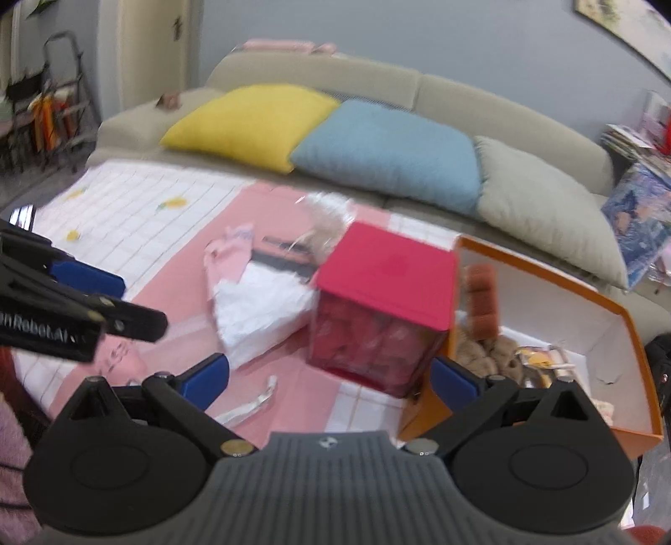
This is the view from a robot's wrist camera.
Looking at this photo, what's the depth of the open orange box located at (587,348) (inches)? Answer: 14.3
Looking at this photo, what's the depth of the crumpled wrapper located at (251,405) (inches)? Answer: 11.2
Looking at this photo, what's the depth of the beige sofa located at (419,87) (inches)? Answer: 42.1
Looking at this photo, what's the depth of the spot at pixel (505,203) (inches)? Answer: 22.0
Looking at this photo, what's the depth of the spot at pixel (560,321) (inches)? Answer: 14.2
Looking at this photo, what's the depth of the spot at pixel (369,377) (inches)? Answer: 12.4
